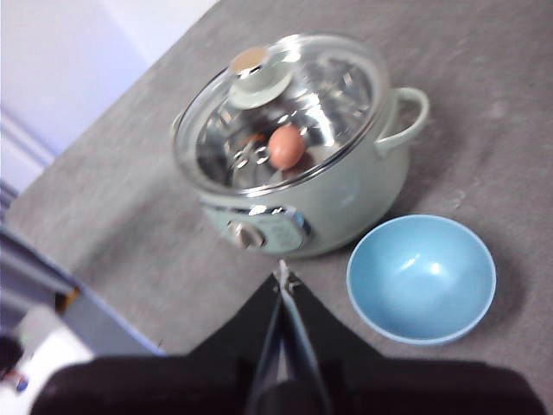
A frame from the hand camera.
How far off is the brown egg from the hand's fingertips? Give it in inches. 12.8
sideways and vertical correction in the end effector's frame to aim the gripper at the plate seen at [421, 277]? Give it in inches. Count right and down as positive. [5.2, 5.0]
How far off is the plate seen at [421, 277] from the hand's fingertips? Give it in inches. 11.0
